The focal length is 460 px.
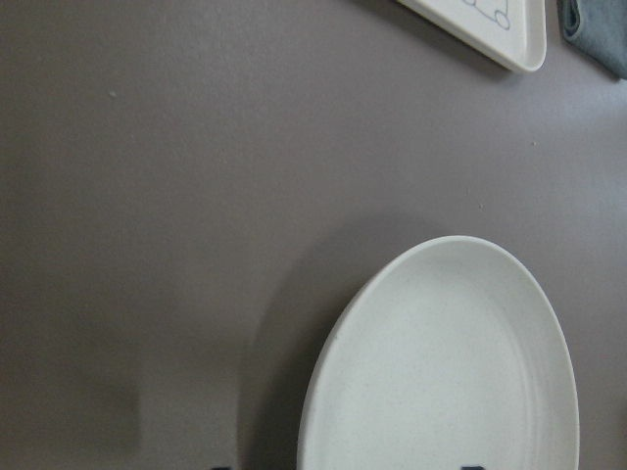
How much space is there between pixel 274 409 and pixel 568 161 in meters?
0.330

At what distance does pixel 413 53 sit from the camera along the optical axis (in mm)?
283

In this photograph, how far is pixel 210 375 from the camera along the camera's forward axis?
0.189 metres

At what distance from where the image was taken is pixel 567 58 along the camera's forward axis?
1.332 ft

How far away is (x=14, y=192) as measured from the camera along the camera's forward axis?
15.5cm

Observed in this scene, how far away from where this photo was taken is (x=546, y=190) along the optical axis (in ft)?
1.183

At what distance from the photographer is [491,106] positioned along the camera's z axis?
1.073 feet

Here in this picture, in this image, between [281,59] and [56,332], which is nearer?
[56,332]

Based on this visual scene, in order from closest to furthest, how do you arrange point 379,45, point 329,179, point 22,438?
point 22,438
point 329,179
point 379,45

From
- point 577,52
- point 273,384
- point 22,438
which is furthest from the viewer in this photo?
point 577,52

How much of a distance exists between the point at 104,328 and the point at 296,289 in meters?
0.085

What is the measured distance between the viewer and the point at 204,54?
0.659 feet

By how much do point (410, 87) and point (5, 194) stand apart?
22.0 cm

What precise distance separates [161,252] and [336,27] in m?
0.155

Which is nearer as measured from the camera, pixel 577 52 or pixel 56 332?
pixel 56 332

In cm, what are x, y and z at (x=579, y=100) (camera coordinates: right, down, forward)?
(24.0, -12.4, 41.1)

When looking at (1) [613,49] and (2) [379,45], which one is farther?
(1) [613,49]

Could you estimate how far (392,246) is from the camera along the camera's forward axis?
256 mm

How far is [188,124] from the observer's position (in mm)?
194

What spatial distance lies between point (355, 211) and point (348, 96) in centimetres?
6.3

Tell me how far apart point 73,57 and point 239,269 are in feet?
0.342

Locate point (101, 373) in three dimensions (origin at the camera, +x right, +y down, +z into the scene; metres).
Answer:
(-0.077, 0.049, 0.165)

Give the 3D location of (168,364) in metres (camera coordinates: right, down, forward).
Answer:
(-0.057, 0.050, 0.179)
